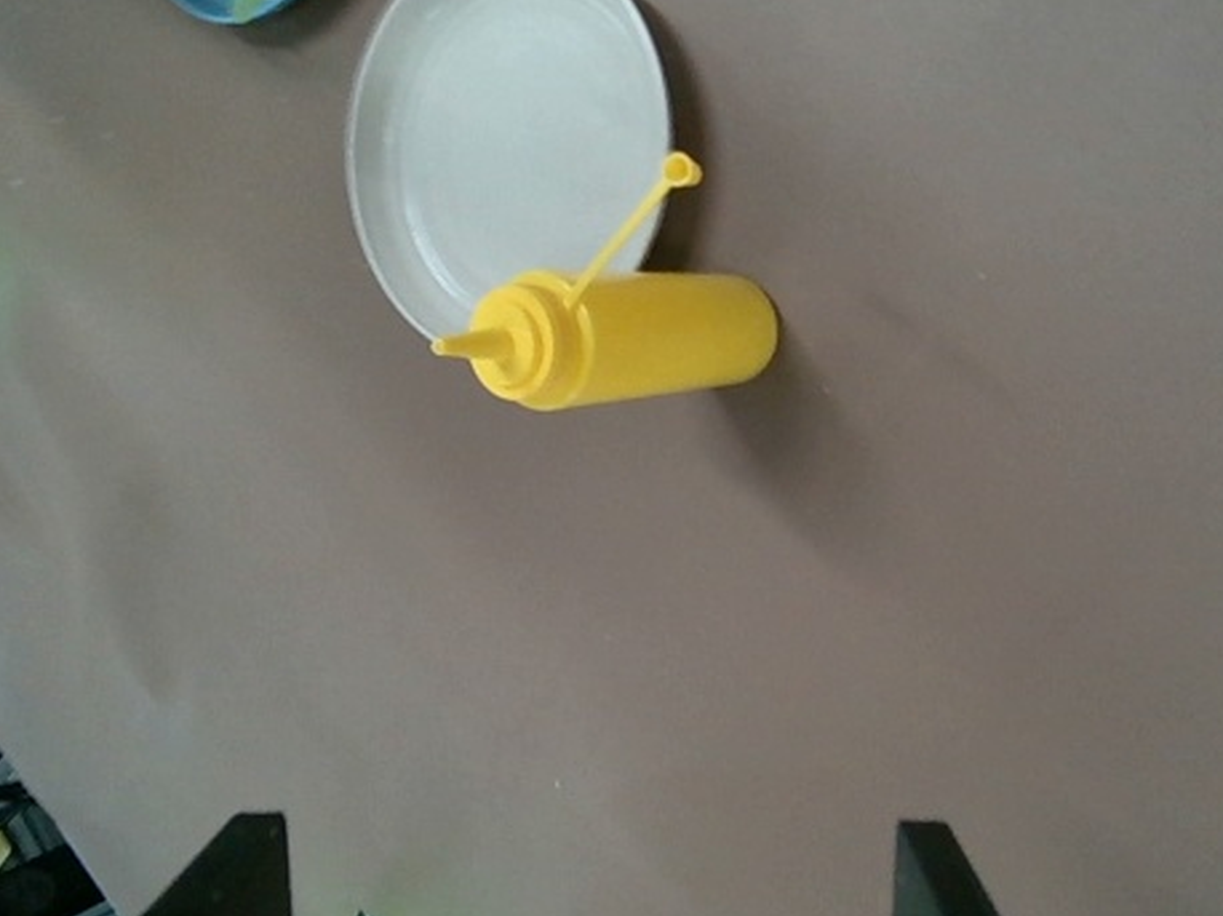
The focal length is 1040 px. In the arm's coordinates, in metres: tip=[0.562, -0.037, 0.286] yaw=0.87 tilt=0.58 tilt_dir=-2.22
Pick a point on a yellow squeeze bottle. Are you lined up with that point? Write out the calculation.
Yellow squeeze bottle: at (551, 340)
Spot straight below the gripper: (1034, 528)
Offset right in the picture: about -0.116 m
Offset up in the picture: about 0.075 m
Picture right, in the arm's axes = (cos(yaw), sin(yaw)) = (cos(0.87), sin(0.87)) = (0.645, 0.764)
Picture up, in the arm's axes = (-sin(yaw), cos(yaw)) = (-0.764, 0.645)
Move = offset right * picture right + offset up * picture up = -0.116 * (0.645, 0.764) + 0.075 * (-0.764, 0.645) = (-0.132, -0.040) m
Goal = tip + move = (0.562, -0.037) + (-0.132, -0.040) = (0.430, -0.077) m
Length of the move = sqrt((-0.132)^2 + (-0.040)^2) = 0.138 m
Lined up (within 0.02 m)? 0.138 >= 0.02, so no
